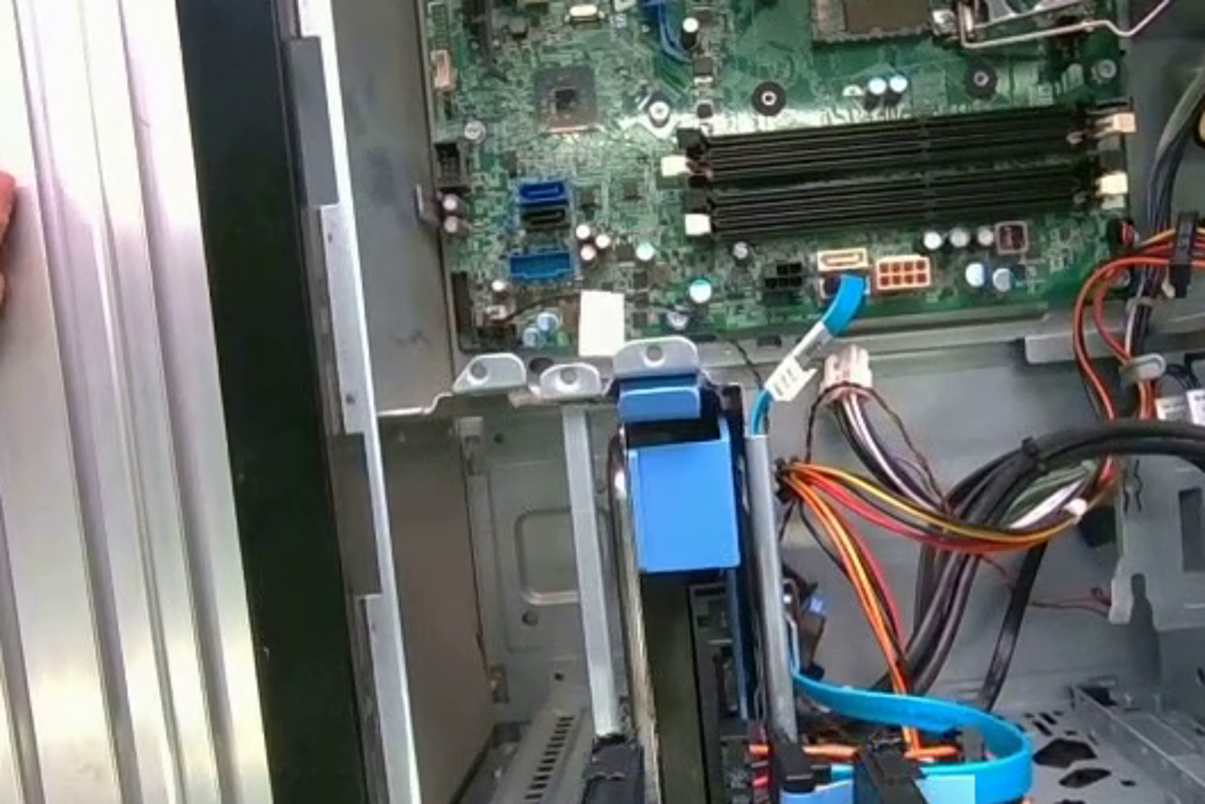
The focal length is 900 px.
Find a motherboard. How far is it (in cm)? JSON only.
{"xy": [716, 105], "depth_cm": 32.6}
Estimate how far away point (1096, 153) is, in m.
0.311
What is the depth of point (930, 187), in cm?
32.1
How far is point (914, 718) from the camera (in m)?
0.231
